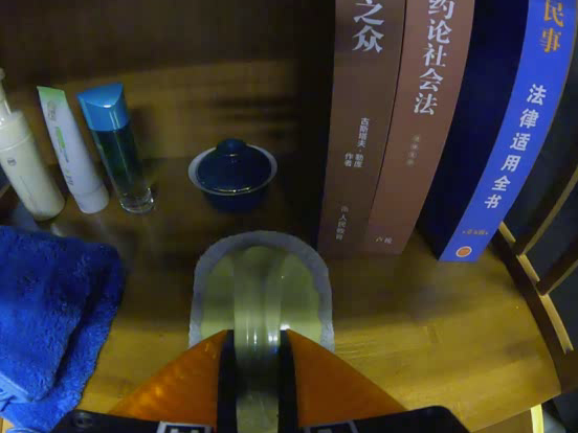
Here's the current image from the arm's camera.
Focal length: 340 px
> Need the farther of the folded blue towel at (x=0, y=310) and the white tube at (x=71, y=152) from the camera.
the white tube
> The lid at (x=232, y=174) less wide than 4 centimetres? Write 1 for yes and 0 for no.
0
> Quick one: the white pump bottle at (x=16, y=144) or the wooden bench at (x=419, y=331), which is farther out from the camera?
the white pump bottle
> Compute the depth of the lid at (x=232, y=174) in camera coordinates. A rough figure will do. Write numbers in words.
twenty-nine centimetres
